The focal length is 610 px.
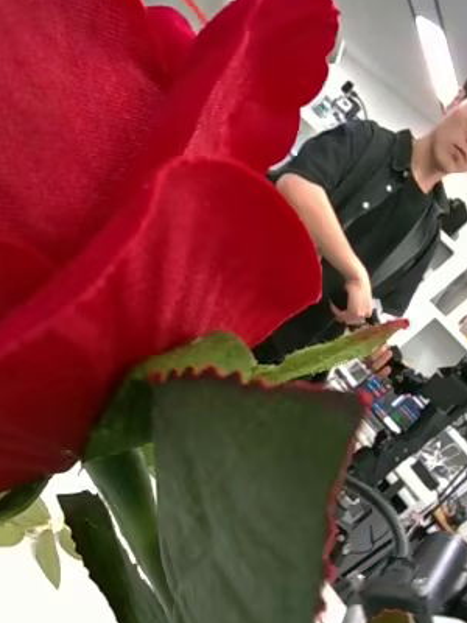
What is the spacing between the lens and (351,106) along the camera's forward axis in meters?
2.337

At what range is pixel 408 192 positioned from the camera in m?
1.579

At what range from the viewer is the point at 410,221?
1.581 meters

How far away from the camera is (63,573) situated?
590mm
